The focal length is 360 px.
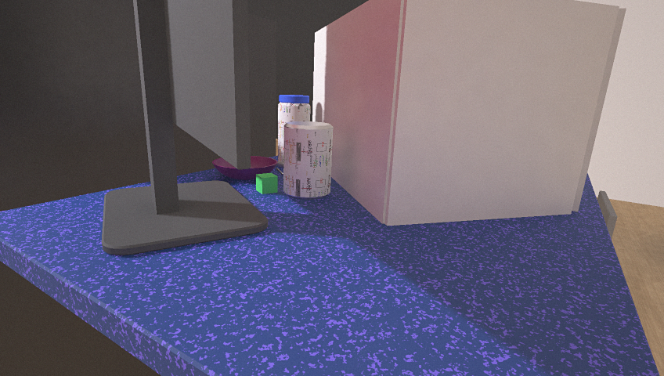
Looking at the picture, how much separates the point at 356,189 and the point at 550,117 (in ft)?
0.91

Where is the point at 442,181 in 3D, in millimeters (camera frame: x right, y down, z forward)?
(140, -8, 452)

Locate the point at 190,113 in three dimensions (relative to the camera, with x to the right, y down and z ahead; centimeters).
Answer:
(-12.3, -6.5, 31.3)

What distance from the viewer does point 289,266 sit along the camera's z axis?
13.23 inches

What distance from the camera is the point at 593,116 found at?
48.8 cm

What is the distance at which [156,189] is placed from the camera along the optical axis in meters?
0.42

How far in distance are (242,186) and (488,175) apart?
373 millimetres

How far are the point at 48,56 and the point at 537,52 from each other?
0.85 metres

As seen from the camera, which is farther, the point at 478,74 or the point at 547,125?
the point at 547,125

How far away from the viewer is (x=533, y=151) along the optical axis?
0.48 meters

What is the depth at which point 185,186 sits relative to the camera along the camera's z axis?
0.55 meters

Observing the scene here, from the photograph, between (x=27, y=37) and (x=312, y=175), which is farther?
(x=27, y=37)

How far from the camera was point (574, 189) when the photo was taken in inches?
20.24

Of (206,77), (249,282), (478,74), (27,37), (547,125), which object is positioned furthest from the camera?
(27,37)

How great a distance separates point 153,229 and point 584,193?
2.291 feet

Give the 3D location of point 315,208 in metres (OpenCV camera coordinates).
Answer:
(-0.022, 0.029, 0.500)

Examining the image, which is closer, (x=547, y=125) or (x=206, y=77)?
(x=206, y=77)

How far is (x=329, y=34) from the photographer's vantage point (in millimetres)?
665

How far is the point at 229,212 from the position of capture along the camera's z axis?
0.44 meters

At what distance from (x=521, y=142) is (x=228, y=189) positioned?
16.29 inches

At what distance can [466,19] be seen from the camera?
1.323 feet

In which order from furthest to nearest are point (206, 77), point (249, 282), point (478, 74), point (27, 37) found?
point (27, 37) → point (478, 74) → point (249, 282) → point (206, 77)

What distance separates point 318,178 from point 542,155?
309 mm
